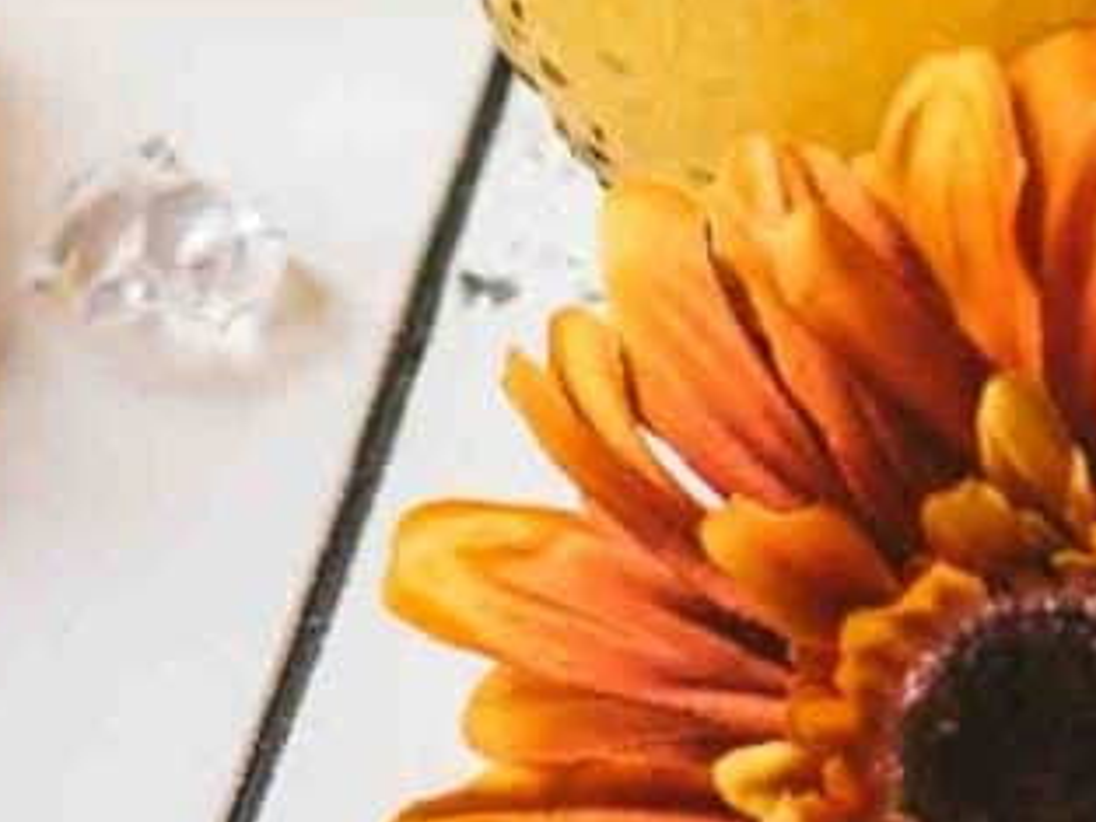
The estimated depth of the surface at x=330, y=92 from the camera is 0.634 metres.
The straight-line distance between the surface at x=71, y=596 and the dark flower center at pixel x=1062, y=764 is 0.101 metres.
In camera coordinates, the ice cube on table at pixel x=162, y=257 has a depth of 0.611 metres.
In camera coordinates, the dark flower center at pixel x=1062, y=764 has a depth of 0.524 metres.
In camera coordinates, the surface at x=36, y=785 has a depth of 0.575 metres.
